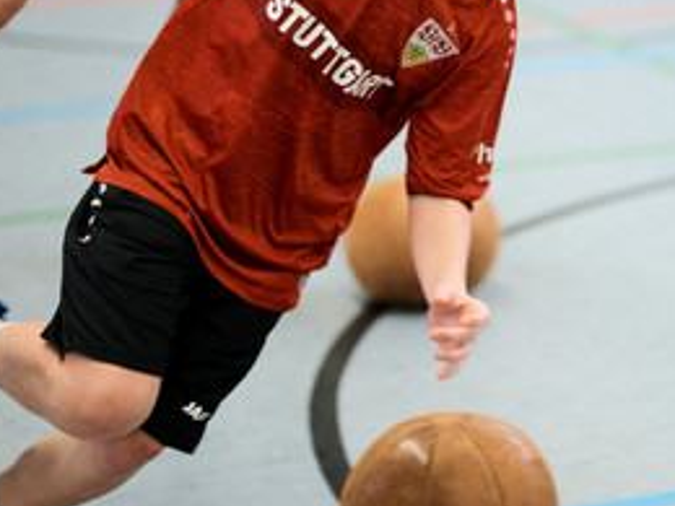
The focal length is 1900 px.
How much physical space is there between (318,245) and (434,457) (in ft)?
1.59

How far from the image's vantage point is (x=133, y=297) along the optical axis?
3.02 meters

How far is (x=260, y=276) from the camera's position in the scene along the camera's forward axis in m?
3.10

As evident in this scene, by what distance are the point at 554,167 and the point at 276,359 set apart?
1.80 metres

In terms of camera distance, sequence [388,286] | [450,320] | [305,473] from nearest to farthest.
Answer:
[450,320], [305,473], [388,286]

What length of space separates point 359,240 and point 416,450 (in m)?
1.55

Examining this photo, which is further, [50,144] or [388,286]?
[50,144]

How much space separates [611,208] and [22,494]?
2.82 m

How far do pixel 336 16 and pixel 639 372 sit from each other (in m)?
1.79

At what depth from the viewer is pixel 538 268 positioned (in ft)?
17.0

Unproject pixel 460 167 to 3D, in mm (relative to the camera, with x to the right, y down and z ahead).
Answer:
(197, -137, 3034)

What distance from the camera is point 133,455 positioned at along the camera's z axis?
3.18 meters

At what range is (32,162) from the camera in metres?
6.28

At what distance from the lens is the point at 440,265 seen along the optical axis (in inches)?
118

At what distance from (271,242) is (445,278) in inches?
12.4

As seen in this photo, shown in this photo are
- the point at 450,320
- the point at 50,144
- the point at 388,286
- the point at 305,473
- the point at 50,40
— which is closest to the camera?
the point at 450,320

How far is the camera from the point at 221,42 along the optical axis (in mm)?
3043

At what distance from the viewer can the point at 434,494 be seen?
3337 millimetres

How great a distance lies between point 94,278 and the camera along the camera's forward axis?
3027 mm

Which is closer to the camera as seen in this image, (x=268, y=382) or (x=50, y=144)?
(x=268, y=382)

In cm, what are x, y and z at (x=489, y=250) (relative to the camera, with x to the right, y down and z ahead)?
(40, -1, 495)

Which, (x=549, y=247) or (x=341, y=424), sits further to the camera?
(x=549, y=247)

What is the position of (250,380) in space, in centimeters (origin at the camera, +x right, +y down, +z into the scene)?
(-20, 30, 449)
